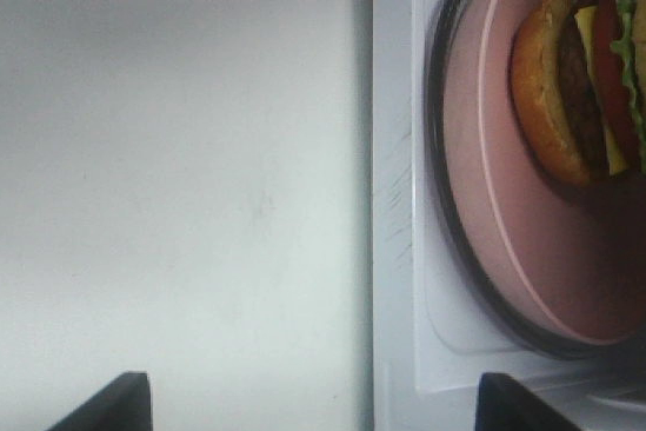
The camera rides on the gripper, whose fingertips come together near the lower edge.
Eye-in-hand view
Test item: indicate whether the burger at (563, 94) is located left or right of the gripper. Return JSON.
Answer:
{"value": "right"}
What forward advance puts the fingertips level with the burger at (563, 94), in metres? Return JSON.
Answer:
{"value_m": 0.19}
